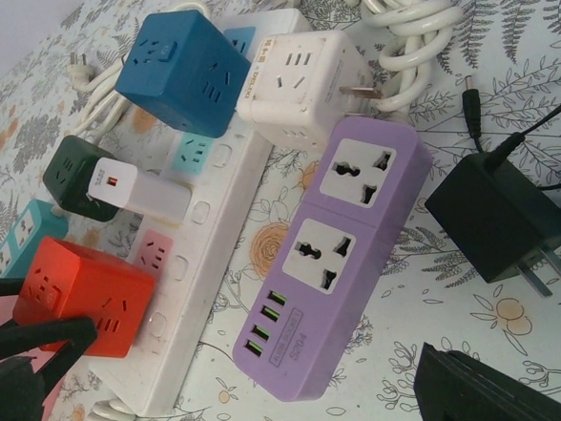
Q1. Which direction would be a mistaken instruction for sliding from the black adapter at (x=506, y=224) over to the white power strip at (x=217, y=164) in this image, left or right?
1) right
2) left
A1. 1

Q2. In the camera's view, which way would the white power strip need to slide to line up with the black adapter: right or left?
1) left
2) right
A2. 2

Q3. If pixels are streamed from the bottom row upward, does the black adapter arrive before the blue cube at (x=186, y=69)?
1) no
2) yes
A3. 2

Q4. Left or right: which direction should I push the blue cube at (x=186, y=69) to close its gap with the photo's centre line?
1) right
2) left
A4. 1

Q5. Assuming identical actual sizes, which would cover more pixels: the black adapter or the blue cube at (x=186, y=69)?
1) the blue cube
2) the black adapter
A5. 2

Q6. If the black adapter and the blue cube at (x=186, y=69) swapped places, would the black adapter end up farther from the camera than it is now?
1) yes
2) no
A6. 1

